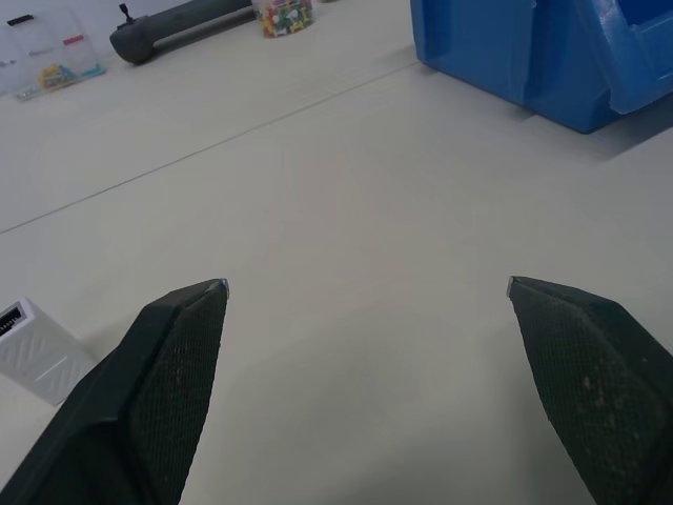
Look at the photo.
Prompt: Need depth of the spot at (78,215) from the camera.
Response: 25.1 cm

Prompt: Depth reading at the spot at (522,35)?
Response: 18.5 cm

Prompt: How far does the camera sit from the spot at (618,424)?
Response: 6.3 cm

Prompt: Of the spot at (280,40) and the spot at (424,455), which has the smaller depth?
Response: the spot at (424,455)

Prompt: From the camera, how far is the spot at (571,445)?
Response: 7.5 cm

